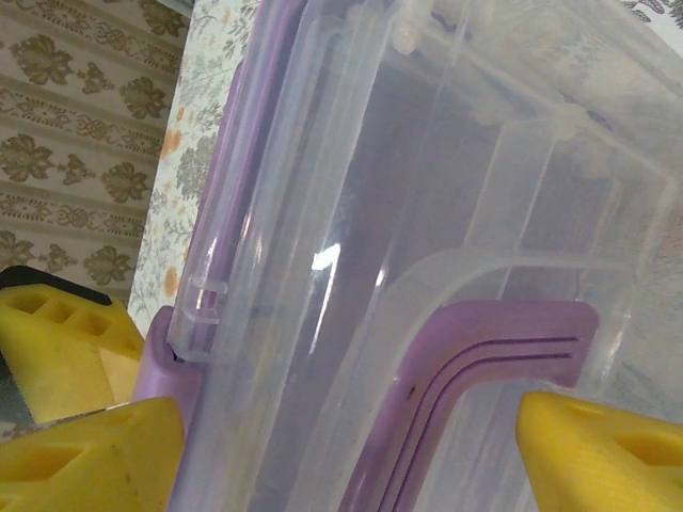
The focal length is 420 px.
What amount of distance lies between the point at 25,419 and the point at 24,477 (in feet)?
0.400

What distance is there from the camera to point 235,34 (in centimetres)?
49.3

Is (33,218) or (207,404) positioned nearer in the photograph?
(207,404)

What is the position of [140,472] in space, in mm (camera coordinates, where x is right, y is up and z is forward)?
(-38, -40, 76)

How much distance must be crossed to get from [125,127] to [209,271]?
690 mm

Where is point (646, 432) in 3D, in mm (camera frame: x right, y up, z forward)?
(52, -30, 71)

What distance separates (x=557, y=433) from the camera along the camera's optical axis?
3.06 inches

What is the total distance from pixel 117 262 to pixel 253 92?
70.8cm

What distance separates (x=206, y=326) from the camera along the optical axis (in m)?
0.100

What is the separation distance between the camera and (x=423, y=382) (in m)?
0.095

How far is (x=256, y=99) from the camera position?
9.5 cm

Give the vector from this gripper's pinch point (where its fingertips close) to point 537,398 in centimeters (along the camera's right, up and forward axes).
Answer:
(3.9, 0.6, -0.7)

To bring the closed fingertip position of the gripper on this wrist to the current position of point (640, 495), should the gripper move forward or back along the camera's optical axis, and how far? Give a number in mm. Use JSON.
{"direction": "back", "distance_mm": 36}

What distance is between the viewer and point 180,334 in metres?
0.100

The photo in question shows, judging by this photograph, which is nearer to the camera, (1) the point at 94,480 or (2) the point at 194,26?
(1) the point at 94,480

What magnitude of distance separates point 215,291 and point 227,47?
493 mm

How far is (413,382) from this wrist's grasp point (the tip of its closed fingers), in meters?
0.016

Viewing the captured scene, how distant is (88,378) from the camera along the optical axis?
14.9cm

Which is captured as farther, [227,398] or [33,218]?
[33,218]

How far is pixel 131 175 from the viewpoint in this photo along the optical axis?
69.0cm

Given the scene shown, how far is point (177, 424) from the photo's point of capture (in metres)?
0.092

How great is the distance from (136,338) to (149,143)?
2.105 feet

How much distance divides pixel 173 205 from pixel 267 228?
51.3cm

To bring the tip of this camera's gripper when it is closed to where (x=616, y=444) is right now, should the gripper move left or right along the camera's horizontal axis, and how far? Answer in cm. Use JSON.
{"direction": "right", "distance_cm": 4.3}

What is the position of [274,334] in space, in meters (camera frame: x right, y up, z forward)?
(-0.017, -0.019, 0.100)

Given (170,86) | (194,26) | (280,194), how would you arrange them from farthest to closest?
(170,86)
(194,26)
(280,194)

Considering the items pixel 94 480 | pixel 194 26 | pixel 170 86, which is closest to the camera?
pixel 94 480
